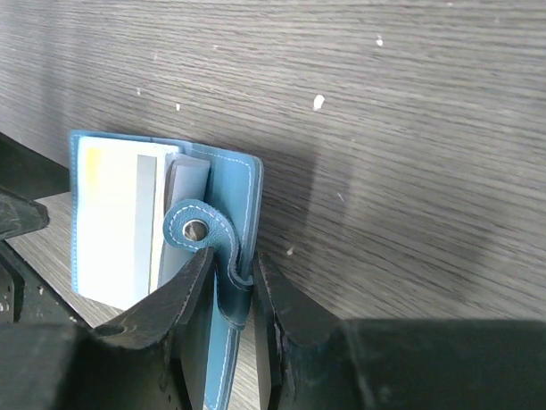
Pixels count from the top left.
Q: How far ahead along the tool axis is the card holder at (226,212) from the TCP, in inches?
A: 0.5 in
